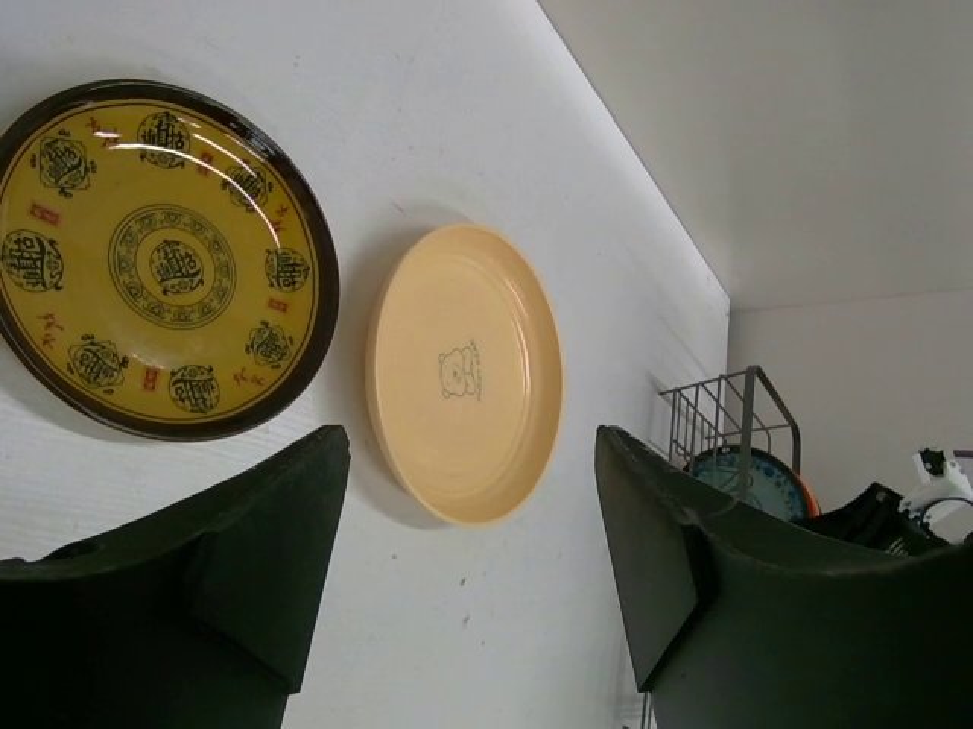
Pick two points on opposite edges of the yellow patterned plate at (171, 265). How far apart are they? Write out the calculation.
Real size: about 14.7 cm
Opposite edges: (169, 85), (169, 438)
Size in the image = 438 - 85 = 353 px
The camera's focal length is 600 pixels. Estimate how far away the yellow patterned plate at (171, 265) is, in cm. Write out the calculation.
Depth = focal length * real size / size in the image = 600 * 14.7 / 353 = 25.0 cm
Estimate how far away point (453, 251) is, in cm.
39.4
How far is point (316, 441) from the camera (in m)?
0.13
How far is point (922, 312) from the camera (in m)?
0.84
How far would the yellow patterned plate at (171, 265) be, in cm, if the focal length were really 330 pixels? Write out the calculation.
Depth = focal length * real size / size in the image = 330 * 14.7 / 353 = 13.7 cm
